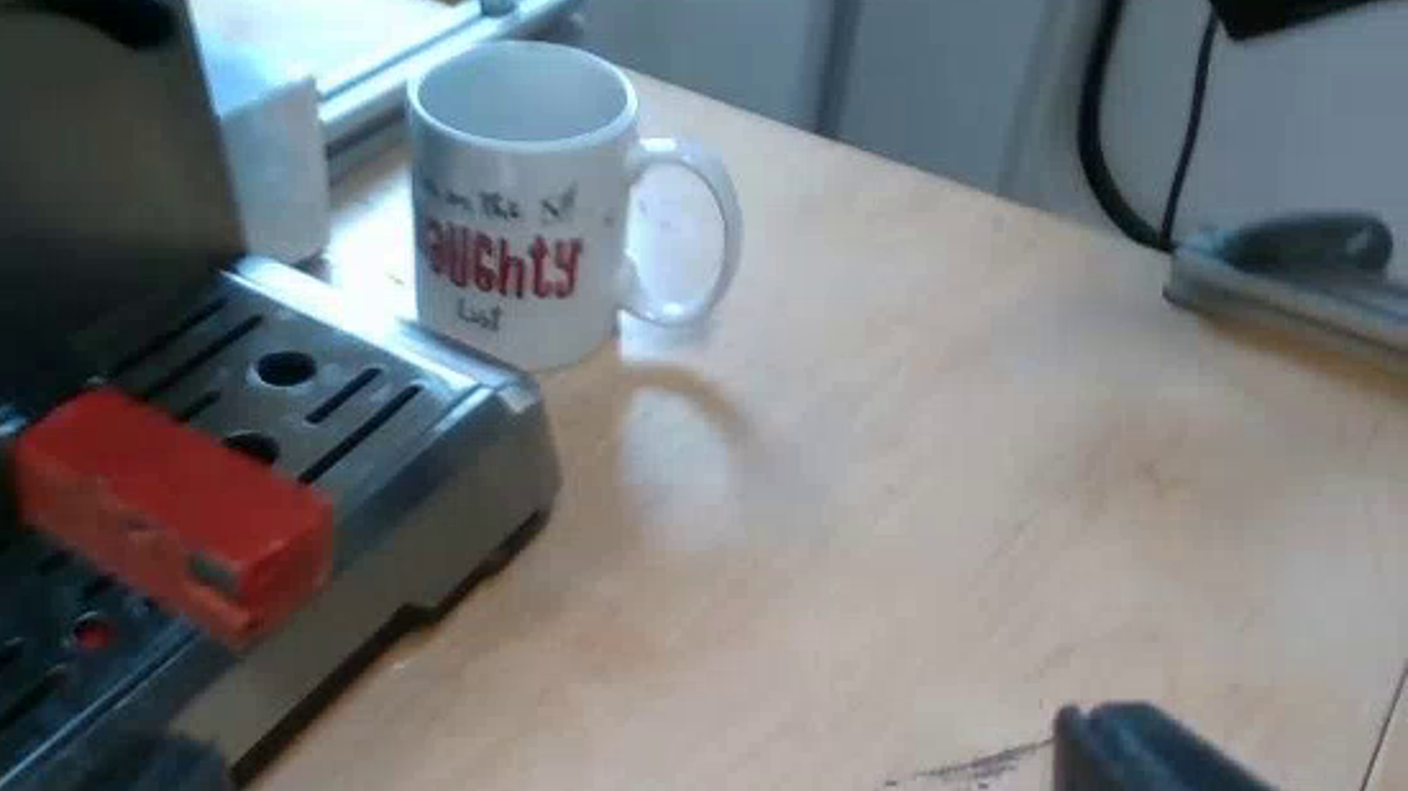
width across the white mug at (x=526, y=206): 116mm
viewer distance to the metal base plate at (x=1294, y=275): 618mm
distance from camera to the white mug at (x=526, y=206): 532mm
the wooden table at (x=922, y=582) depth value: 502mm
